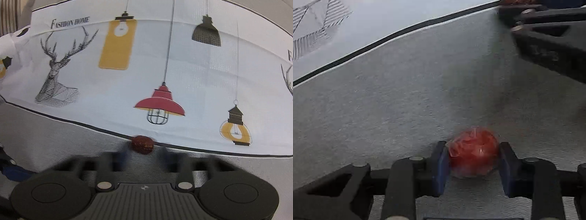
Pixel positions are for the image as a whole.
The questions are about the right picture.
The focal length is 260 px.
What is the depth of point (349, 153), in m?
0.157
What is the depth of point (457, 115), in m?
0.175
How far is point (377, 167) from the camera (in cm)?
15.4
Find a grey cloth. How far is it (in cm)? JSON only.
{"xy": [377, 102], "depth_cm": 17.6}
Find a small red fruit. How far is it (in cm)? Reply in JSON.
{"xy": [473, 156], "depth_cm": 13.4}
